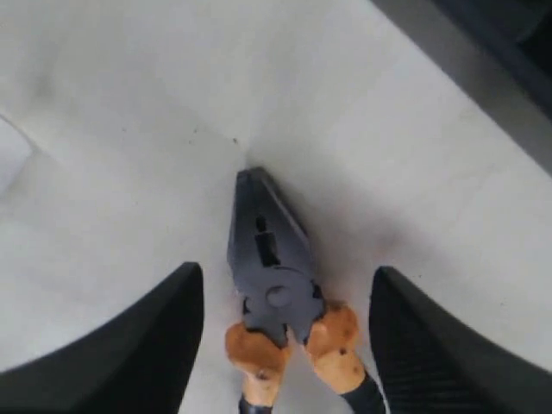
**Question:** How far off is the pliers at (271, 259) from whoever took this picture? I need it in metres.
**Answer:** 0.129

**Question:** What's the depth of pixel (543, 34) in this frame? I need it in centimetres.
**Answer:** 10.2

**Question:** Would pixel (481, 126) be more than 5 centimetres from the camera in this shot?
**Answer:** Yep

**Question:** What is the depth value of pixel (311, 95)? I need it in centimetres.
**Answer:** 11.6

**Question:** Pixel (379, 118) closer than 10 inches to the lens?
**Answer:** Yep

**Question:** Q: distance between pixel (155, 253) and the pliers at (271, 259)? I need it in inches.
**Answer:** 1.6

